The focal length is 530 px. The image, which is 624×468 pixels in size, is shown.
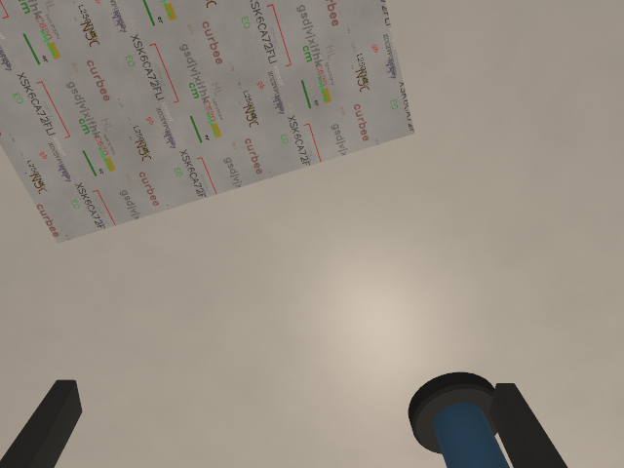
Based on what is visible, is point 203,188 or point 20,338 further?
point 20,338

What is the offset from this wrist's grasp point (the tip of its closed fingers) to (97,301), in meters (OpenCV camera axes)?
(-0.177, 0.020, 0.328)

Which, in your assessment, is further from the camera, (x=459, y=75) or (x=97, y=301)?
(x=97, y=301)

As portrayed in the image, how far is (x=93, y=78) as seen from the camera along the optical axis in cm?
37.5

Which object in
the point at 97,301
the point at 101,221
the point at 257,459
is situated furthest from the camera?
the point at 257,459

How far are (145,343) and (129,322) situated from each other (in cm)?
2.6

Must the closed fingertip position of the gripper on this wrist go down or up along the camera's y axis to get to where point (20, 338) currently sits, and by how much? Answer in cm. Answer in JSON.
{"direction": "down", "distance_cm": 5.4}

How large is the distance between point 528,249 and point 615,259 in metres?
0.081

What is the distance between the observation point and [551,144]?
415 mm

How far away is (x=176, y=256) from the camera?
438 millimetres

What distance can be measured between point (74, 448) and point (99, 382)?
3.47 inches

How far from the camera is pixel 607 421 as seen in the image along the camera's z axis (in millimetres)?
545

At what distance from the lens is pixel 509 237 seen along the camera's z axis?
0.447 meters

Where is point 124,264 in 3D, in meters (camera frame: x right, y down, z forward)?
(-0.155, 0.025, 0.438)

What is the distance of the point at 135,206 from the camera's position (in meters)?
0.417

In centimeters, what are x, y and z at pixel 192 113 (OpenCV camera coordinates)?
(-8.8, -8.9, 38.9)

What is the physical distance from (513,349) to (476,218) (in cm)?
14.6

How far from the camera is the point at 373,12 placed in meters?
0.367

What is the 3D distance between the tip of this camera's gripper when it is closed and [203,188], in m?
0.310

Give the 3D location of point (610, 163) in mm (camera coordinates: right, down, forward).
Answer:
(240, -57, 424)

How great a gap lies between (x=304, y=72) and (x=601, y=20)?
215 mm

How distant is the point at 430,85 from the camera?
15.36 inches

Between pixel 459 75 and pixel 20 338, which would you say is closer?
pixel 459 75

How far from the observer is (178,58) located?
1.222 ft

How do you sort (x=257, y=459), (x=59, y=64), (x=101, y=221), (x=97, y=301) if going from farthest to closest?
1. (x=257, y=459)
2. (x=97, y=301)
3. (x=101, y=221)
4. (x=59, y=64)

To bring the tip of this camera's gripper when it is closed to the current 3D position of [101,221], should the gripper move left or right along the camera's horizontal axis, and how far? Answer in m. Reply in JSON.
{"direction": "left", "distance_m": 0.162}

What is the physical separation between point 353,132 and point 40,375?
35.5 cm
